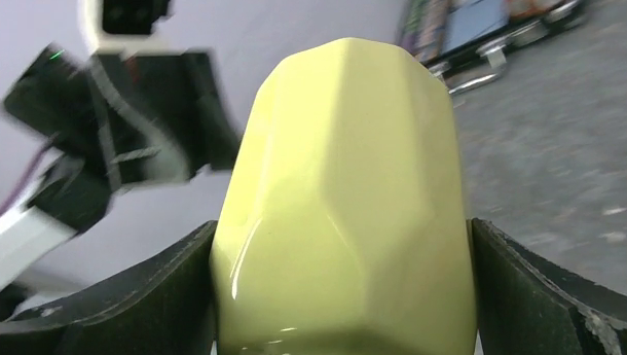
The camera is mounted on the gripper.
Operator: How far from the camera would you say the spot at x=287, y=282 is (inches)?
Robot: 4.1
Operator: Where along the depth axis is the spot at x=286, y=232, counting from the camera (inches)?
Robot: 4.3
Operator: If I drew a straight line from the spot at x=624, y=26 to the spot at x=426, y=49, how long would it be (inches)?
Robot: 10.2
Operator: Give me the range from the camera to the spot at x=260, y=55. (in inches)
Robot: 31.1
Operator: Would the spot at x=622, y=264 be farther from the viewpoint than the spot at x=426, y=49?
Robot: No
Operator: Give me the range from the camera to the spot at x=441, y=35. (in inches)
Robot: 25.1
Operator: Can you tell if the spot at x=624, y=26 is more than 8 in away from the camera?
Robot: Yes
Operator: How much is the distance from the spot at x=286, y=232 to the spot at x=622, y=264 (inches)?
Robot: 13.7
